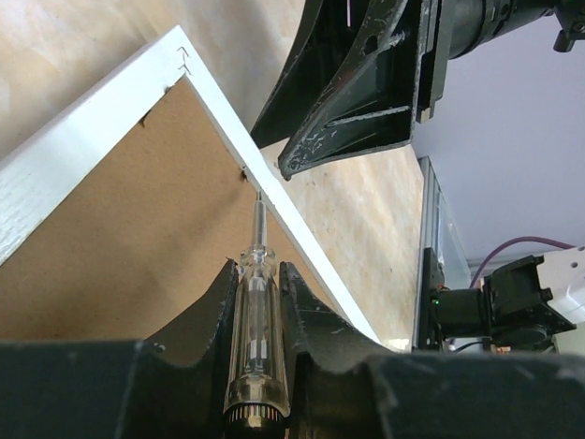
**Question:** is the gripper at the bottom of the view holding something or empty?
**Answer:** holding something

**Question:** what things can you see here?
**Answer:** a screwdriver, a white frame with a brown backing, black grippers, robot arm parts, a table

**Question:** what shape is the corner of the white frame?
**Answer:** a right-angled corner

**Question:** Can you tell how far the surface at <409, 244> is from the camera? Answer in metres.
**Answer:** 0.55 m.

**Question:** how about the surface at <114, 22>, is it farther than 0.37 m from the camera
**Answer:** No.

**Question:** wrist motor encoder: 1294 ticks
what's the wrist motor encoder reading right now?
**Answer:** the wrist motor encoder reads 1294 ticks.

**Question:** i need the depth for the screwdriver at <259, 332>
Answer in metres.
**Answer:** 0.10 m.

